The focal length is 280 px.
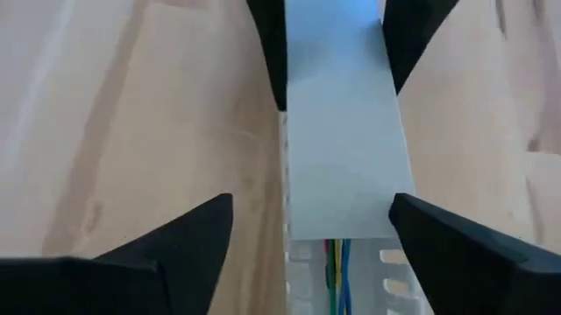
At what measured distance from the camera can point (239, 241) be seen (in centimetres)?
15.8

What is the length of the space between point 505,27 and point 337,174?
0.24 m

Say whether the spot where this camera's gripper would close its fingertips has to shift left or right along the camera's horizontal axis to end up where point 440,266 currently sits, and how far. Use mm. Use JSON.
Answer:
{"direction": "right", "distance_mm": 31}

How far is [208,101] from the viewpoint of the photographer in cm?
17.9

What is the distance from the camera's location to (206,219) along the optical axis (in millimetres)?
81

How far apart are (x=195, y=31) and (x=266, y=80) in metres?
0.06

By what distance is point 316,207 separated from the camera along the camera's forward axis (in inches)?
4.04

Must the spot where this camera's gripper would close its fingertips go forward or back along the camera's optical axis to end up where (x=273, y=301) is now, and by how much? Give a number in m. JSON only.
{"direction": "forward", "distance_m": 0.042}

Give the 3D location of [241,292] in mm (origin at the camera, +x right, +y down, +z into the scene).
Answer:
(-22, 70, 150)

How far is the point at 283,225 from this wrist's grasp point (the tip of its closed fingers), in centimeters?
5.8

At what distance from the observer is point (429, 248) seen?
0.252ft

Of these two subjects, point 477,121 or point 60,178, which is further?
point 477,121

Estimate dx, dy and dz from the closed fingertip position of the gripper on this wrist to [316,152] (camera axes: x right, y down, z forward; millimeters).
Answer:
(3, -22, 0)

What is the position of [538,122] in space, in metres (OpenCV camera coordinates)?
(0.194, -0.029, 0.213)

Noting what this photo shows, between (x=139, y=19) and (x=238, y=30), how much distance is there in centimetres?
6.6

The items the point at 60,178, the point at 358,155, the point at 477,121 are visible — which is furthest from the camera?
the point at 477,121

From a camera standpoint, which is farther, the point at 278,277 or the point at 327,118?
the point at 278,277

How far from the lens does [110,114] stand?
0.550 feet

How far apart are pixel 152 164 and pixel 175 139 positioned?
20mm

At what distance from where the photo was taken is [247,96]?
18.4 cm

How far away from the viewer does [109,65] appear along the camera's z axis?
17.6 centimetres

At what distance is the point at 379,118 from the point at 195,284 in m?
0.09

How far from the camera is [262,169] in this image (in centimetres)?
17.2

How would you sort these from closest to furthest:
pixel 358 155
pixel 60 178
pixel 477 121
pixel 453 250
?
pixel 453 250
pixel 358 155
pixel 60 178
pixel 477 121

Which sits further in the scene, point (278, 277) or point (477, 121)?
point (477, 121)

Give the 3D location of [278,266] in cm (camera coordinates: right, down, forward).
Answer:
(-0.3, 5.9, 15.7)

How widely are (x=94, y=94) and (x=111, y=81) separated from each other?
0.01m
